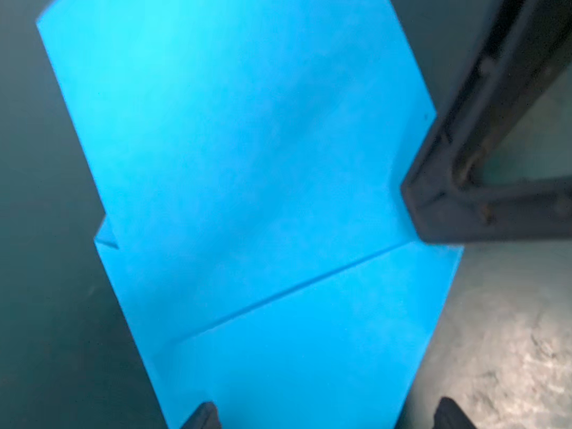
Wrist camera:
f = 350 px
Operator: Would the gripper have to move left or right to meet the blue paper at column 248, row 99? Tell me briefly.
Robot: Left, as far as I can tell.
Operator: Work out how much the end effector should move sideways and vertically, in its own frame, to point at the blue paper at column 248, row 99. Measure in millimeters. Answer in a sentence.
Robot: Move the gripper 26 millimeters left and 59 millimeters up.
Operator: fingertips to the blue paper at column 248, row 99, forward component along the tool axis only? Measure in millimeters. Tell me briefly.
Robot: 63 millimeters or so.
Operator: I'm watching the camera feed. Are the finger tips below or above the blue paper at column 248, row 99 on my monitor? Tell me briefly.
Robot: The finger tips appear below the blue paper at column 248, row 99 in the camera image.
